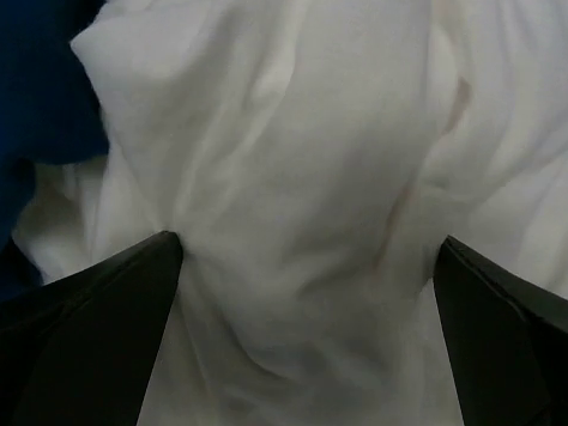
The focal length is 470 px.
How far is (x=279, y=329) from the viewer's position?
0.485ft

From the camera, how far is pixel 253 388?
0.528 feet

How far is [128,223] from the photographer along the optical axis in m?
0.148

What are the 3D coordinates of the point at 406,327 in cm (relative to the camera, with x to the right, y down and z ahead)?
(4.2, 3.9, 15.8)

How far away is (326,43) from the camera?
5.06 inches

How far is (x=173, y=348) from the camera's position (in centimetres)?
16.7

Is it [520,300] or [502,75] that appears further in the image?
[502,75]

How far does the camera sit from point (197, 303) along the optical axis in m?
0.155

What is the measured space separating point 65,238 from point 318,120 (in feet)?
0.319

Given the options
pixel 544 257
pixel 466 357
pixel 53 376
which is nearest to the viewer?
pixel 53 376

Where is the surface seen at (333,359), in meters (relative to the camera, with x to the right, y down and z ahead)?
(0.017, 0.049, 0.157)

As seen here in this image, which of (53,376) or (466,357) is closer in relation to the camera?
(53,376)

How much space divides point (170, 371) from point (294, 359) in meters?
0.045

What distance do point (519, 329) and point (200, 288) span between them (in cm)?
9.8

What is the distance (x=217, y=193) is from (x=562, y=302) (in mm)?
93

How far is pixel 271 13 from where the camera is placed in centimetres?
12.9

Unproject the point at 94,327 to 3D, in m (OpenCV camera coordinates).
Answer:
(-0.039, 0.023, 0.100)

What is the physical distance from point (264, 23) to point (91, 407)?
10.3 cm

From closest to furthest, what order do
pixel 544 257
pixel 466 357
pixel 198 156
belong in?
pixel 466 357, pixel 198 156, pixel 544 257

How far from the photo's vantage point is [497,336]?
93 mm

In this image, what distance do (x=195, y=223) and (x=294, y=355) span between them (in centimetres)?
5.4

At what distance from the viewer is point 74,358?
0.093 meters

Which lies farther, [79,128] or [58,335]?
[79,128]
